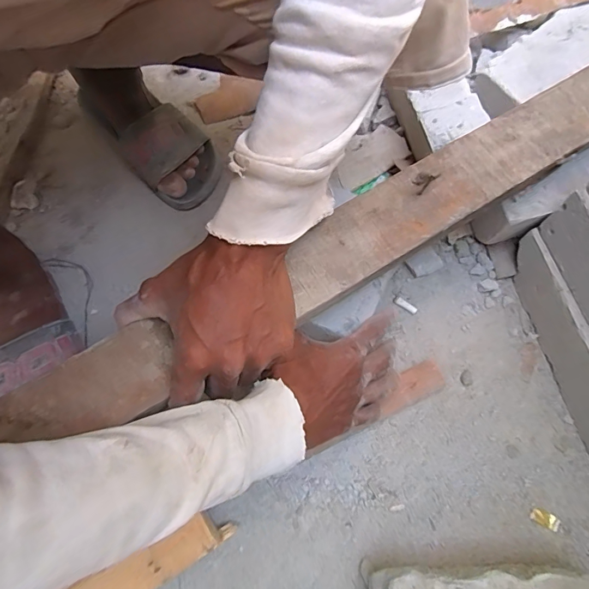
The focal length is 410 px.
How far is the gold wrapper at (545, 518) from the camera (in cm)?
42.6
